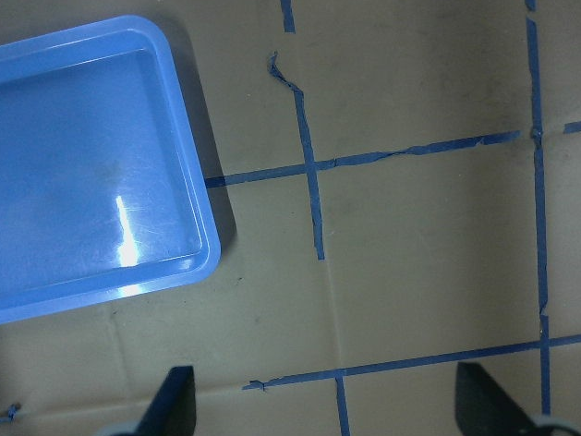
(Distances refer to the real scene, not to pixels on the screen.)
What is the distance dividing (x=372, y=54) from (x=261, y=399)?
1.312 feet

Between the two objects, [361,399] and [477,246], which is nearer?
[477,246]

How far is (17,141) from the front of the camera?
0.446m

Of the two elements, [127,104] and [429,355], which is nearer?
[127,104]

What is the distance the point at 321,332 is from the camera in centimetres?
48.6

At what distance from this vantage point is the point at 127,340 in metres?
0.490

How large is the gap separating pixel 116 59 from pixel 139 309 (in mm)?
267

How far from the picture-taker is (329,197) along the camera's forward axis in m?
0.455

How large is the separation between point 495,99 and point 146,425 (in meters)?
0.442

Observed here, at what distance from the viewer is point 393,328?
48.4 centimetres

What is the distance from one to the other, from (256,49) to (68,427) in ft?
1.595

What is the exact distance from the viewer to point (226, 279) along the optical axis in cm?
47.4

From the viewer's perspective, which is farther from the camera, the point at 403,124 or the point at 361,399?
the point at 361,399

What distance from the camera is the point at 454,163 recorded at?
0.448m

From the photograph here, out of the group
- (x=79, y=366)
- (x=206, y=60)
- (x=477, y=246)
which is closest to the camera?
(x=206, y=60)

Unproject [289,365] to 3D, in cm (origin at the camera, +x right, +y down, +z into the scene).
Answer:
(-0.1, 16.9, 49.4)

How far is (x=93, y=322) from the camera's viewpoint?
48.6 cm

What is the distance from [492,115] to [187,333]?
0.403 m

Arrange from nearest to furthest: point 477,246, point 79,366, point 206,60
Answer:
point 206,60 < point 477,246 < point 79,366

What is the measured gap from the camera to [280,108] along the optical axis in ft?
1.436

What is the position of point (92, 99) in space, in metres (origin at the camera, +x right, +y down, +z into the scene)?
(-0.201, -0.121, 0.437)

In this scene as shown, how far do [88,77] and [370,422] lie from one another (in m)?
0.493

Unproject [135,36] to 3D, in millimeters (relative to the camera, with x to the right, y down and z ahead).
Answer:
(-145, -169, 401)
